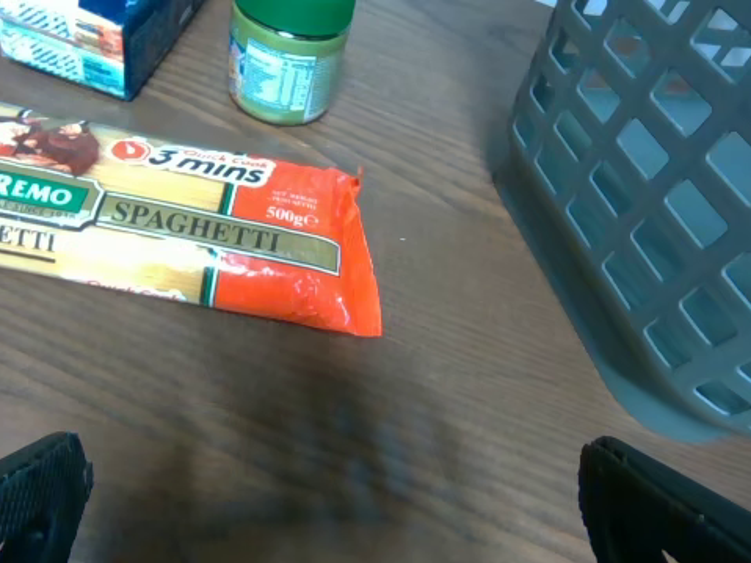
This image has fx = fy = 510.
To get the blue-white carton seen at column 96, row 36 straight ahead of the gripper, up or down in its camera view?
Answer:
up
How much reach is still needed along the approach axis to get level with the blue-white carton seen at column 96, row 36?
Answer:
about 22.0 cm
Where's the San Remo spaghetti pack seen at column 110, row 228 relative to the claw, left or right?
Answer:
left
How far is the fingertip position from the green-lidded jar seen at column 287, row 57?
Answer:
about 23.7 cm
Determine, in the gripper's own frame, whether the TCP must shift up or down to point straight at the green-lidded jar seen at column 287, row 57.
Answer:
up
